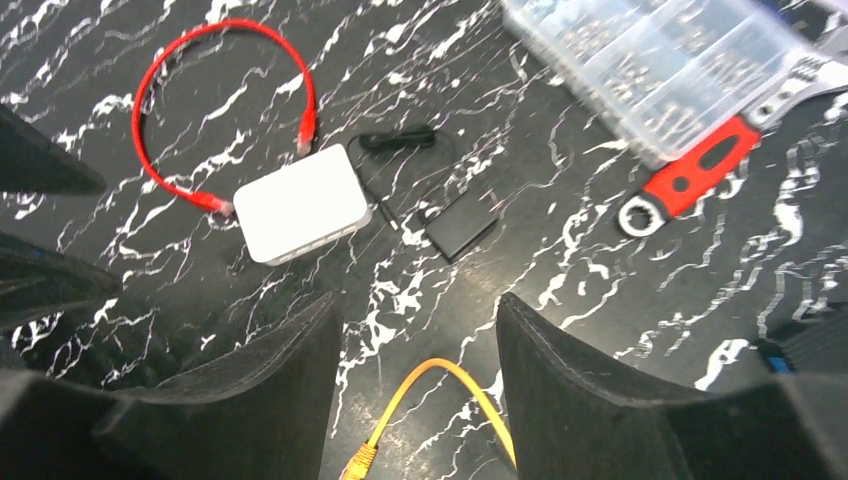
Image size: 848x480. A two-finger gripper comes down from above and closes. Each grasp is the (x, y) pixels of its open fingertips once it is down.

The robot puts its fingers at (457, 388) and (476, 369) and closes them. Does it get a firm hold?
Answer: Yes

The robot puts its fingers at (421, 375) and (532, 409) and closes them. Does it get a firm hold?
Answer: No

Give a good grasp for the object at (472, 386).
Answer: [[461, 400], [489, 375]]

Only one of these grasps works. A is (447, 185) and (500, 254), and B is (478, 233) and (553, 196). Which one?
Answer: A

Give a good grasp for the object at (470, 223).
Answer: [[438, 204], [484, 255]]

